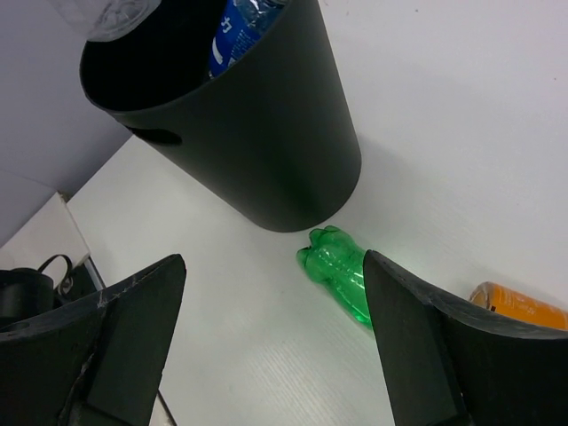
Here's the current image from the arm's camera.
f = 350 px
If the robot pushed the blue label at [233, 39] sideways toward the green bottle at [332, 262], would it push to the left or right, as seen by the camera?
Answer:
right
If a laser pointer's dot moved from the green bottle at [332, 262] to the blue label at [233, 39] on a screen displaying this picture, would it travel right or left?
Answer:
left
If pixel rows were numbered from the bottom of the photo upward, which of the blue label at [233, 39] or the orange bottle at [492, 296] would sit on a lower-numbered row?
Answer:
the orange bottle
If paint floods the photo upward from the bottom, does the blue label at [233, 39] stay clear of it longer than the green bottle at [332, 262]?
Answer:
yes
